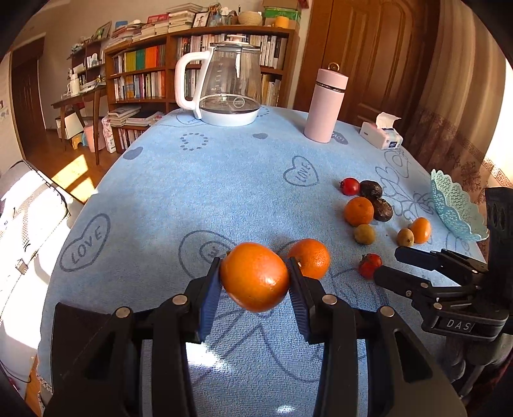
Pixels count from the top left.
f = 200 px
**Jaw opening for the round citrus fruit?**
40 millimeters

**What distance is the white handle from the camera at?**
317 millimeters

